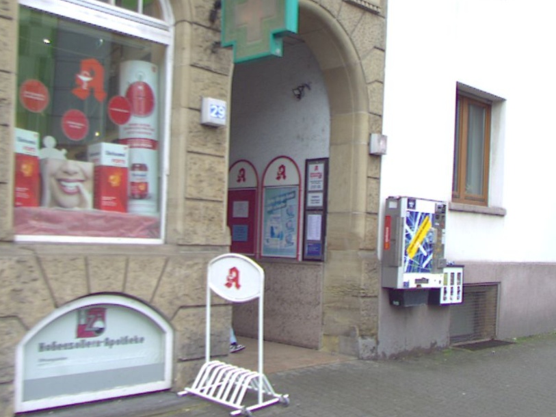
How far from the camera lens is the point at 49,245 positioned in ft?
16.5

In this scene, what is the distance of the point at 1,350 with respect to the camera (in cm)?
468

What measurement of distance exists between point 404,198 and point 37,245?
4403mm

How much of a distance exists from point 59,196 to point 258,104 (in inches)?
167

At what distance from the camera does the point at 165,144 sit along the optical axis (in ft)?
19.9

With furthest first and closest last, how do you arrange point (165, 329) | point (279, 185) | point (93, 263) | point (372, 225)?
point (279, 185), point (372, 225), point (165, 329), point (93, 263)

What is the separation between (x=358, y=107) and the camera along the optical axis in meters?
7.98

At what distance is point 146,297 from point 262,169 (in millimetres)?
3737

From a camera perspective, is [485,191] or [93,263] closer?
[93,263]

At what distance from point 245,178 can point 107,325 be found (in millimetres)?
4061

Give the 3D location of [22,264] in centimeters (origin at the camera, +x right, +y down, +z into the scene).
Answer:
(-186, 39, 482)

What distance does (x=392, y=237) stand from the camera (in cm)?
789

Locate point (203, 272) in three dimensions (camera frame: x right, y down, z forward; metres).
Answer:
(-0.67, 0.56, 6.05)

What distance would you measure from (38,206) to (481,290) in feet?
22.3

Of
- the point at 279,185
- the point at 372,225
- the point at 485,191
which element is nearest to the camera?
the point at 372,225

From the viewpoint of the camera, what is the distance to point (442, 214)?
831 cm

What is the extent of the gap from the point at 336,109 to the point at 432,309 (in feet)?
9.09

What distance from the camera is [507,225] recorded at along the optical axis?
10.4 meters

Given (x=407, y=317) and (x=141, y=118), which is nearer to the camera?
(x=141, y=118)

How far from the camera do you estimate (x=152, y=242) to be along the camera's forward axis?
5976 millimetres

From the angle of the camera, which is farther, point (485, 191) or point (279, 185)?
point (485, 191)

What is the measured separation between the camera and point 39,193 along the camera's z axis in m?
5.45

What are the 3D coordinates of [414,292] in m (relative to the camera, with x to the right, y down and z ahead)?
(1.59, 0.95, 8.06)
